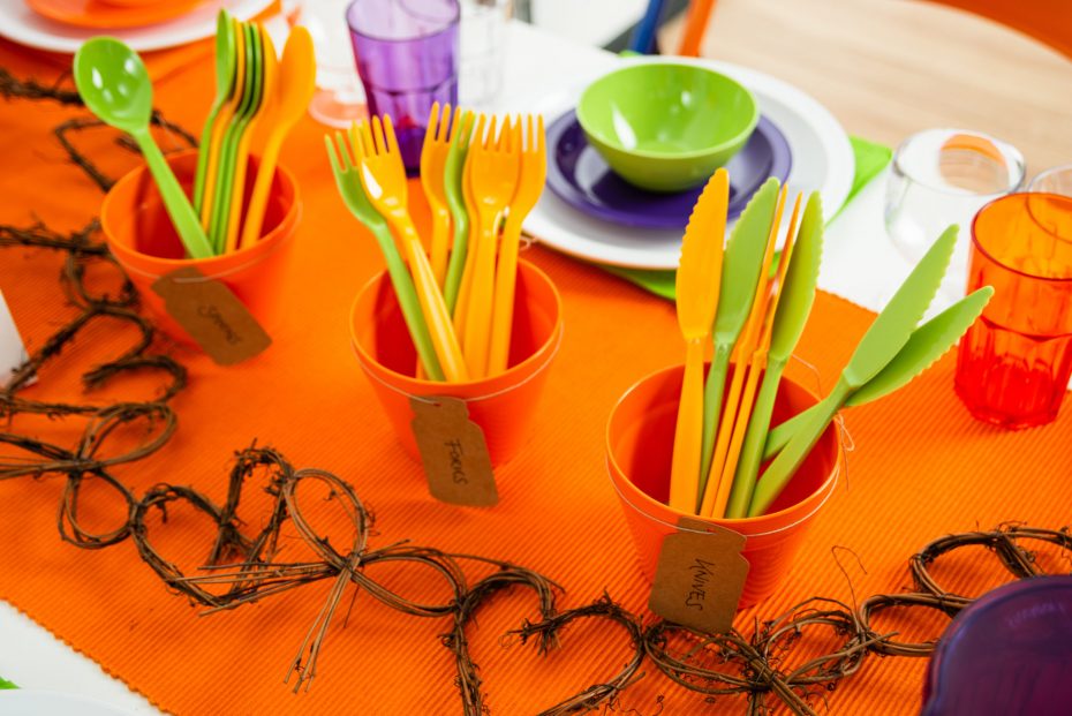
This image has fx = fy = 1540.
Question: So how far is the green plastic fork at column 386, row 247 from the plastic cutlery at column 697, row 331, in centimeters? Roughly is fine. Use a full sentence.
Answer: As the crow flies, the green plastic fork at column 386, row 247 to the plastic cutlery at column 697, row 331 is 18cm.

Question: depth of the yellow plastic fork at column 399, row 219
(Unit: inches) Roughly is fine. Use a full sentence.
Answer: The distance from the camera to the yellow plastic fork at column 399, row 219 is 34in.

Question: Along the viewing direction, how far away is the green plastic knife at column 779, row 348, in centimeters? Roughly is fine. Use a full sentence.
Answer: The distance between the lens and the green plastic knife at column 779, row 348 is 76cm.

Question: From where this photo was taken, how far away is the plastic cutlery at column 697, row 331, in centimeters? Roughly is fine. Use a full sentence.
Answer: From the viewpoint of this photo, the plastic cutlery at column 697, row 331 is 77cm away.

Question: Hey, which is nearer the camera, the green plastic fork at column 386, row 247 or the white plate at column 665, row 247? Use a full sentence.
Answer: Of the two, the green plastic fork at column 386, row 247 and the white plate at column 665, row 247, the one nearest the camera is the green plastic fork.

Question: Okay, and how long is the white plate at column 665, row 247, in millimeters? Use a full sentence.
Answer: The span of the white plate at column 665, row 247 along its longest direction is 221mm.

